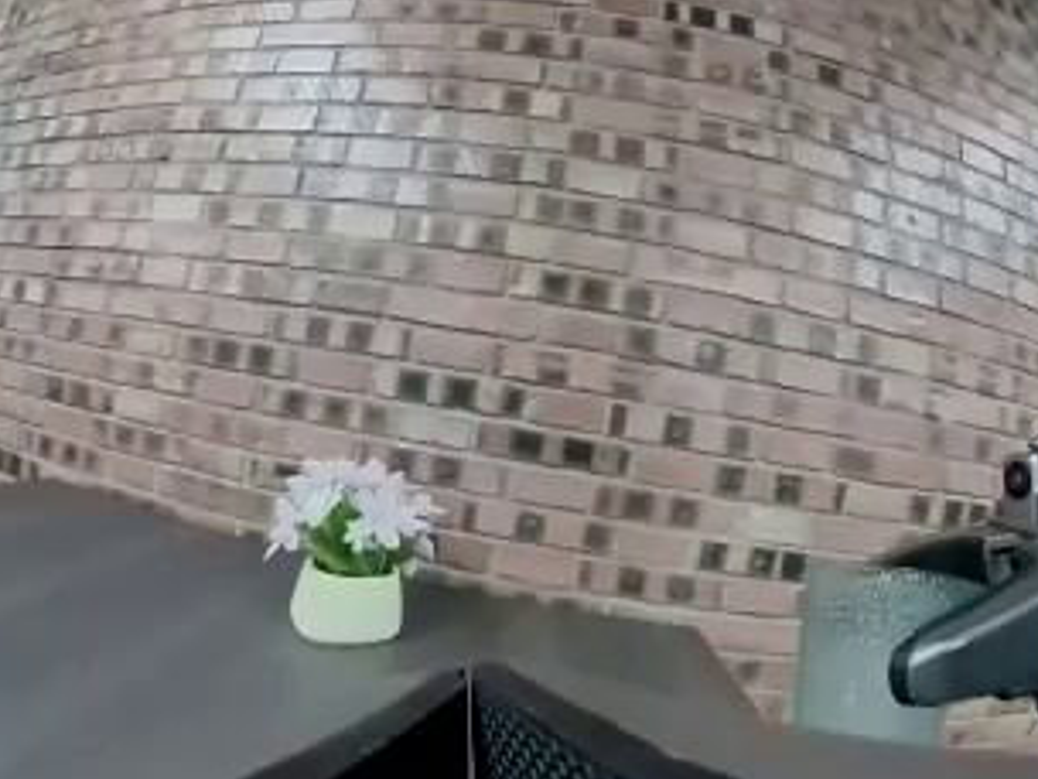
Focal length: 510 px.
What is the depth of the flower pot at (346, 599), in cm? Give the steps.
Real span ≈ 11.9 cm
Edge pixels: (291, 598), (399, 614)
Span in the image = √((399 - 291)² + (614 - 598)²) = 109 px
Distance from the camera = focal length × real span / span in the image = 510 × 11.9 / 109 = 55.7 cm
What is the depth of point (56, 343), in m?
0.827
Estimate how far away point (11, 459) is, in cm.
83.8
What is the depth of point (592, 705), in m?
0.477
